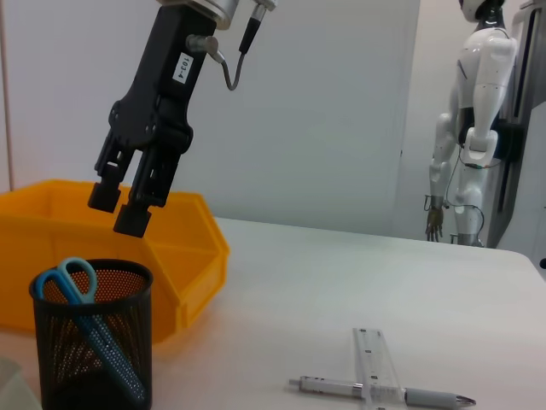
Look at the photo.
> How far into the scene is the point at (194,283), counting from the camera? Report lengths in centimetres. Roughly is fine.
48 cm
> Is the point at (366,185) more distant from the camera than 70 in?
no
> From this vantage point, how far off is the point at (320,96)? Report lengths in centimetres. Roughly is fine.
88 cm
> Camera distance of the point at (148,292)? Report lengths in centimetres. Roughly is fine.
37 cm
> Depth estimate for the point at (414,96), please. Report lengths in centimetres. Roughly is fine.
268 cm
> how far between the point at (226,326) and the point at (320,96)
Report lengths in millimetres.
486 mm
